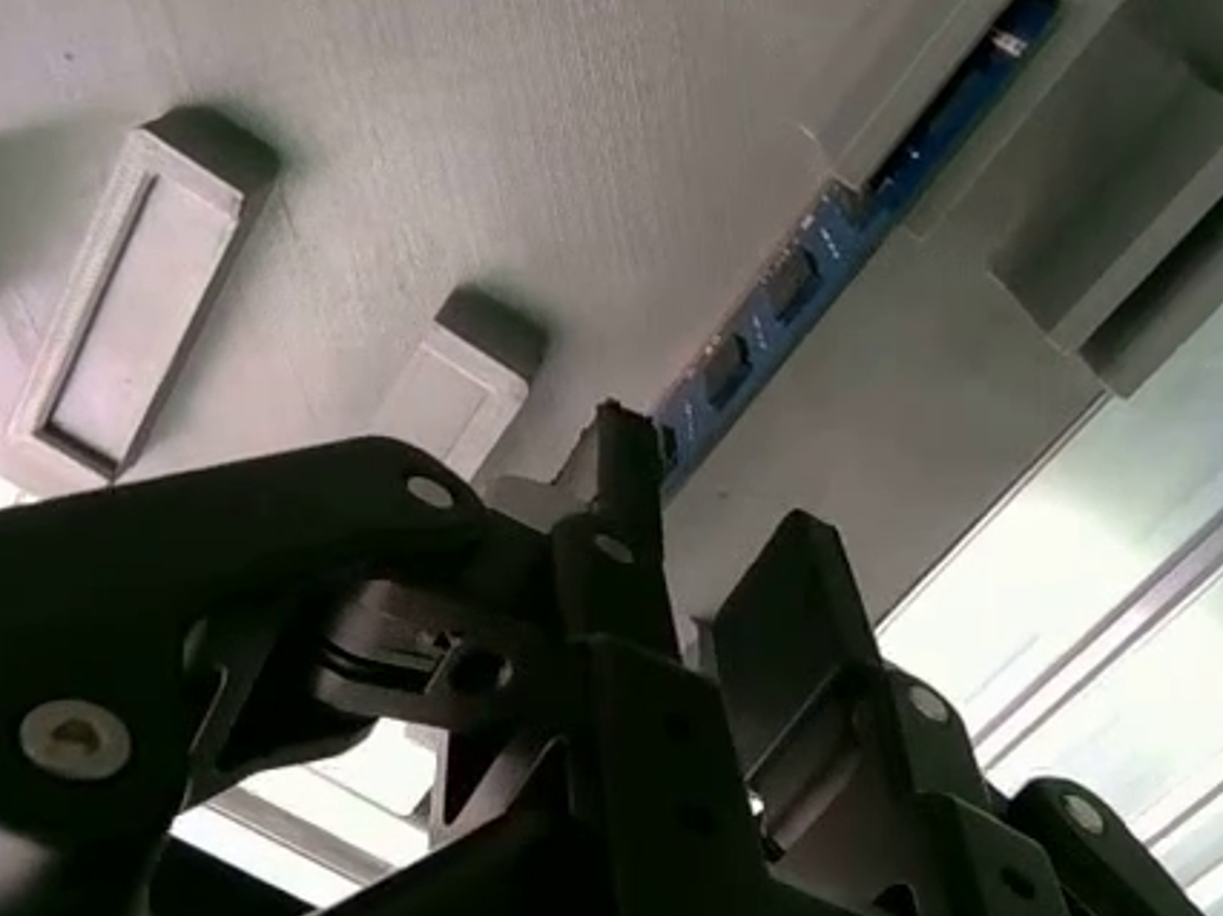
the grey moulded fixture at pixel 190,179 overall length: 5.8 cm
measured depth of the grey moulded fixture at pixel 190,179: 15.6 cm
